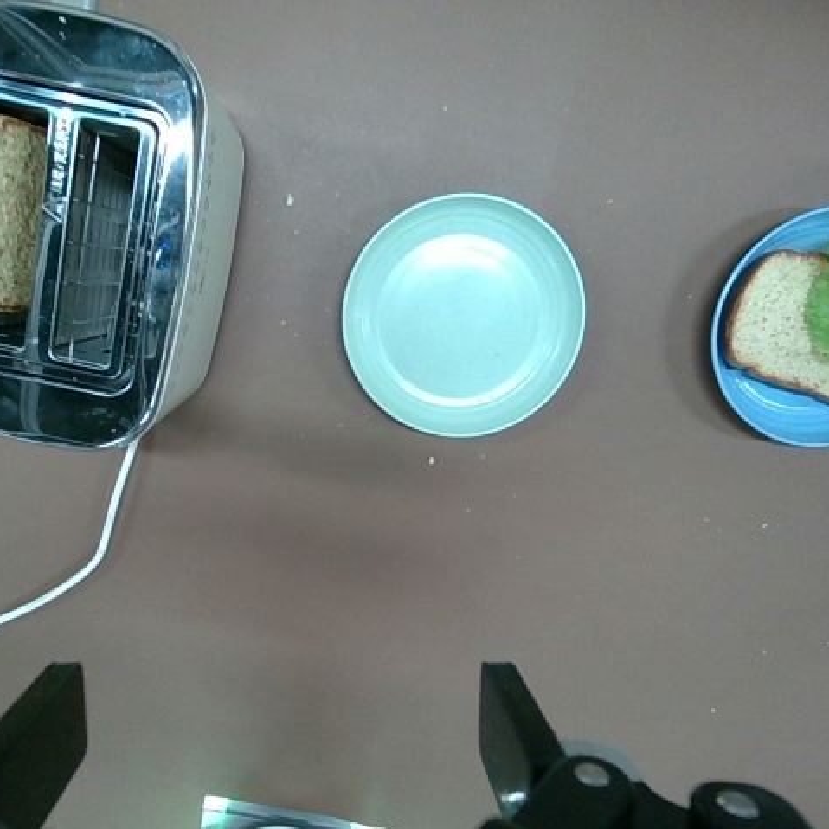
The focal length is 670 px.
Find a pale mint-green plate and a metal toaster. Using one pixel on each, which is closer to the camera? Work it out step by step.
Pale mint-green plate: pixel (462, 315), depth ≈ 56.9 cm
Metal toaster: pixel (111, 345), depth ≈ 40.4 cm
Depths: 40.4 < 56.9
Closer: metal toaster
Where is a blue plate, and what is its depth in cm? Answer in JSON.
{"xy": [790, 416], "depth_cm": 57.6}
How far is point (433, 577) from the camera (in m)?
0.63
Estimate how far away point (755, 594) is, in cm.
62.6
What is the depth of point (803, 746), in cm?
65.9
